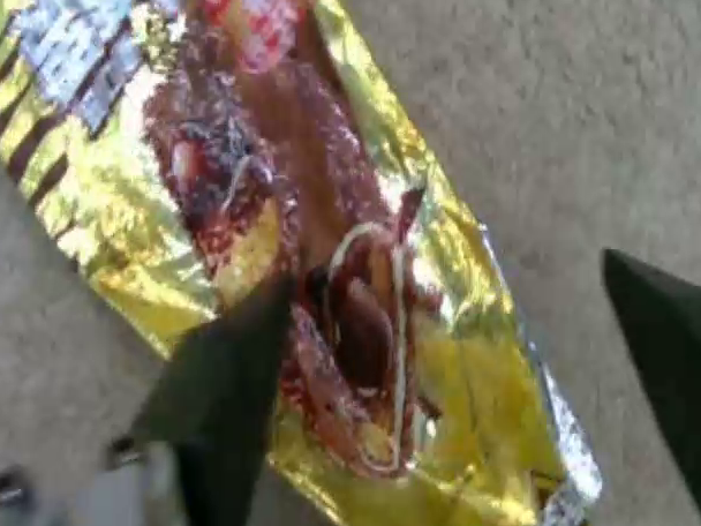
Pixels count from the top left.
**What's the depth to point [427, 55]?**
The camera is 14 cm from point [427, 55].

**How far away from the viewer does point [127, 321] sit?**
Point [127, 321] sits about 12 cm away.

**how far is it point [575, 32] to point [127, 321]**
roughly 12 cm

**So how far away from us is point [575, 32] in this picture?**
That's 14 cm.

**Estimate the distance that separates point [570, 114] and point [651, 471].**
About 7 cm, straight-line.

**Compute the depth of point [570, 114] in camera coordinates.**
Point [570, 114] sits about 14 cm away.

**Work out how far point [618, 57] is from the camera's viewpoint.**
Close to 14 cm.

